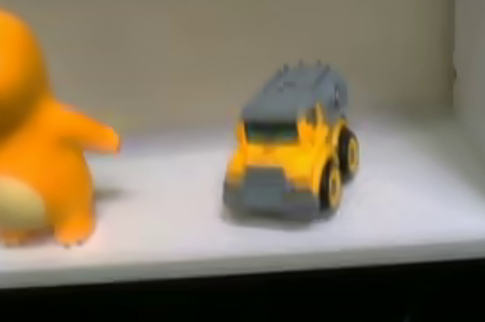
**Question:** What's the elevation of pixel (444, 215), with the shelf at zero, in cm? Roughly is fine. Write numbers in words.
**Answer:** Zero centimetres.

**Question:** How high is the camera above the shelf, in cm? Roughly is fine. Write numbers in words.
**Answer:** Eighteen centimetres.

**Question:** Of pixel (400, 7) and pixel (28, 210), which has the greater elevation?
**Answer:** Pixel (400, 7).

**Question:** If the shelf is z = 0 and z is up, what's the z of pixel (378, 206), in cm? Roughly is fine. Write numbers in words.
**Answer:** Zero centimetres.

